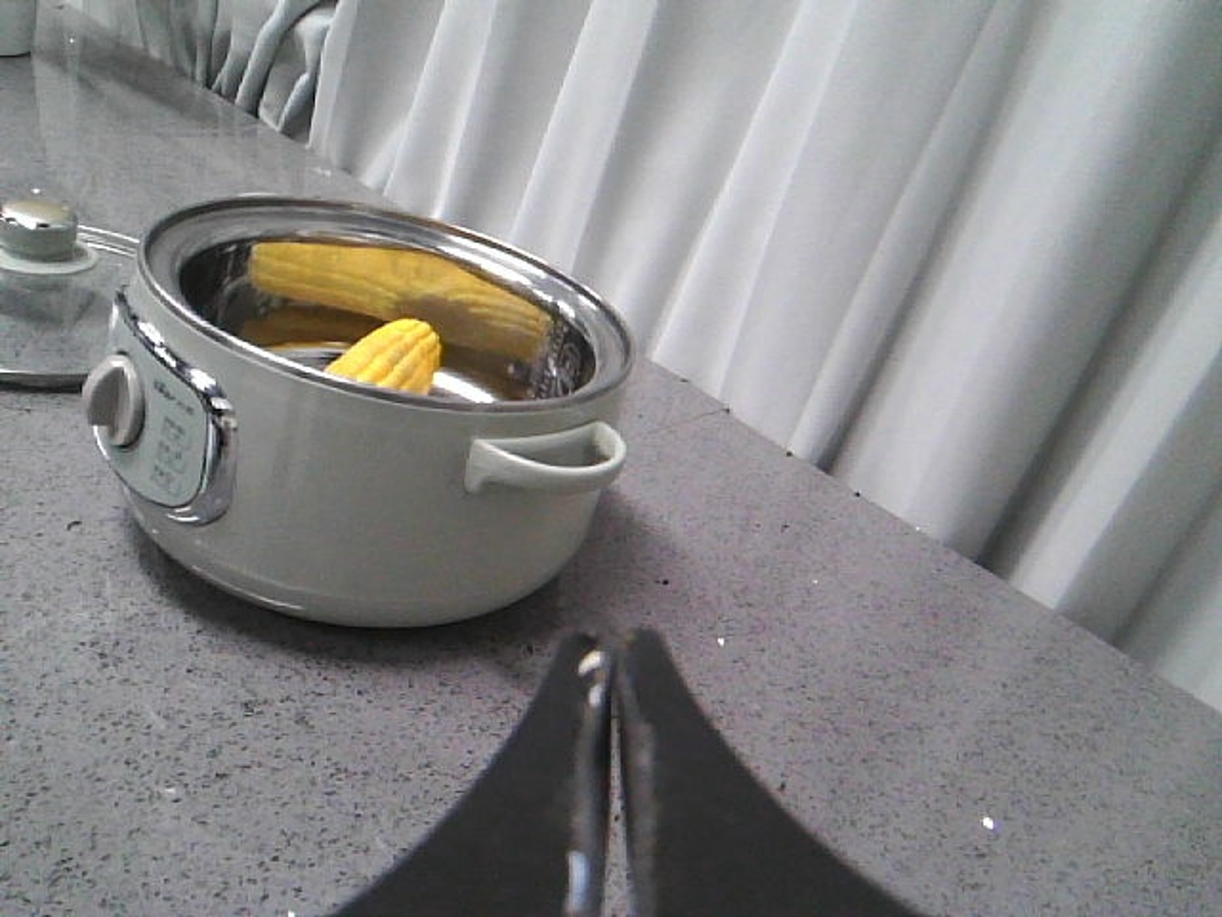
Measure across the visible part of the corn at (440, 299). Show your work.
Real size ≈ 16.1 cm
Edge pixels: (256, 245), (549, 331)
Apparent size = √((549 - 256)² + (331 - 245)²) = 305 px
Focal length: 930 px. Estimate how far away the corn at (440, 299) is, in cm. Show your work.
Distance = focal length · real size / apparent size = 930 · 16.1 / 305 = 49.1 cm
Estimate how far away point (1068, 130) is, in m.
0.594
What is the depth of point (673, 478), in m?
0.660
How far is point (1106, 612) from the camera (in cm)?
66.2
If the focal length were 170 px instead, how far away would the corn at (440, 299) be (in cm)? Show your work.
Distance = focal length · real size / apparent size = 170 · 16.1 / 305 = 9.0 cm
